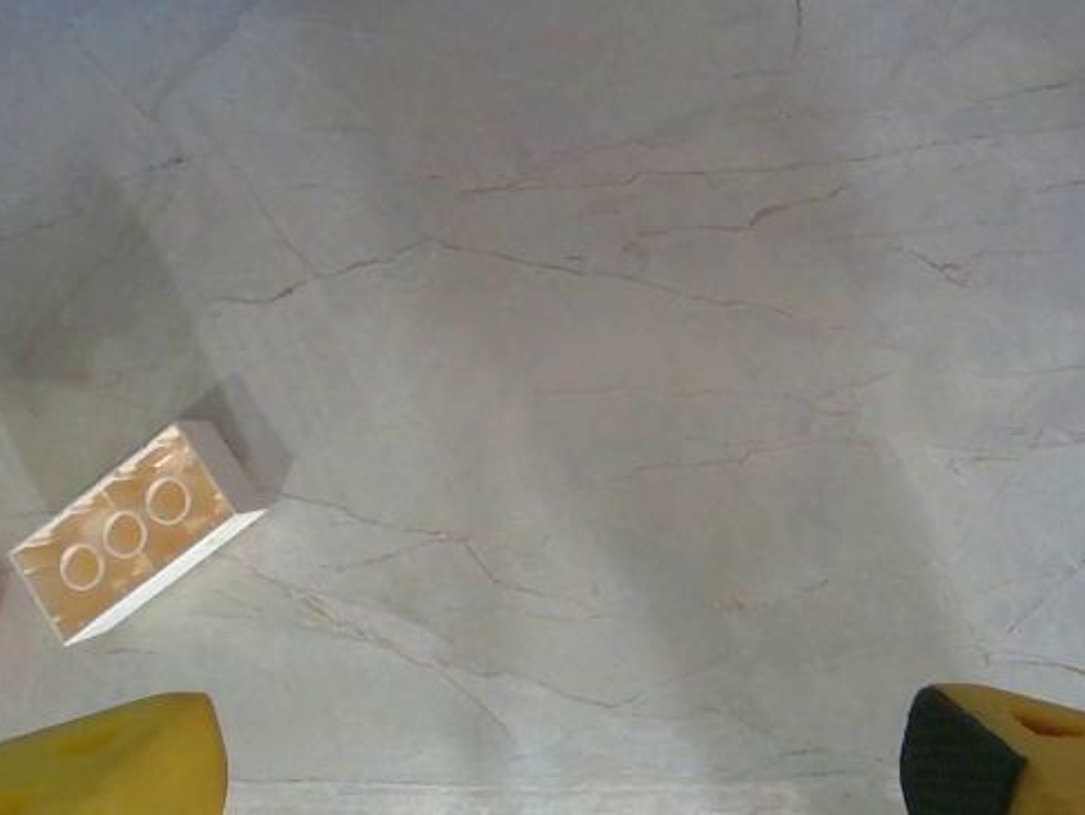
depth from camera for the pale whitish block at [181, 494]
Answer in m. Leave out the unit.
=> 0.239
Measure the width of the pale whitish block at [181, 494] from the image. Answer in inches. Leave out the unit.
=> 1.4
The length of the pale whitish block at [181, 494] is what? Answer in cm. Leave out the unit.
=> 6.7
